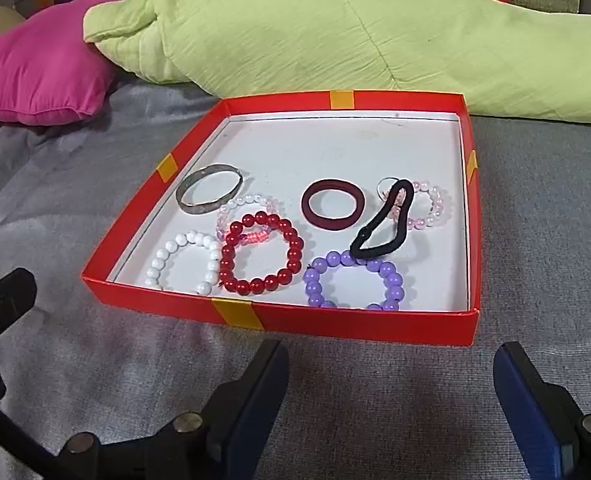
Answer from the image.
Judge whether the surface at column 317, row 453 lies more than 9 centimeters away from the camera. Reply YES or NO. YES
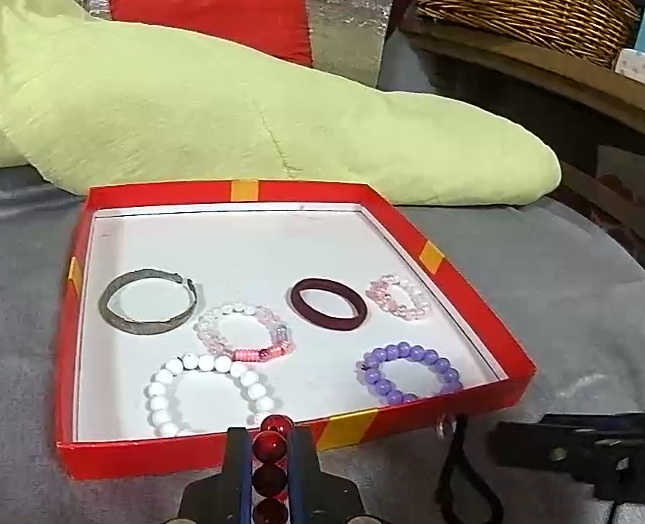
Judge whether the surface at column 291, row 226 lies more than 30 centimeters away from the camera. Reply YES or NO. YES
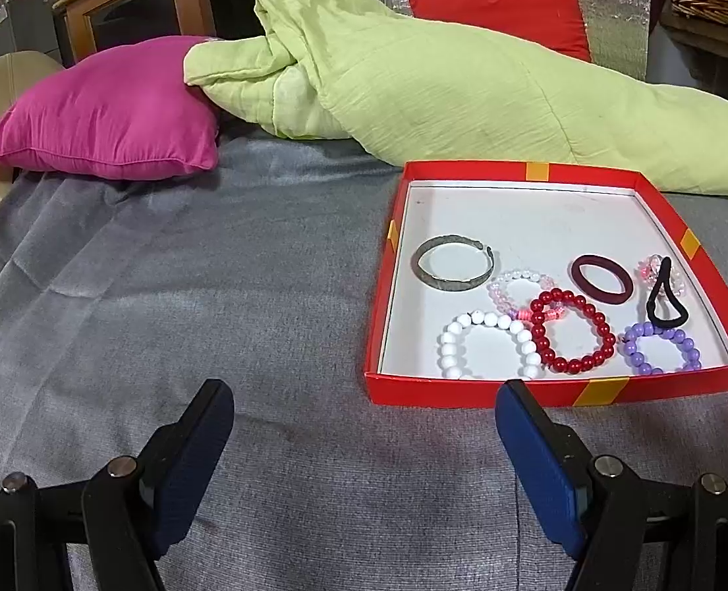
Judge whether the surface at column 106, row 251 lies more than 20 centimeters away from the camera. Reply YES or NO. YES
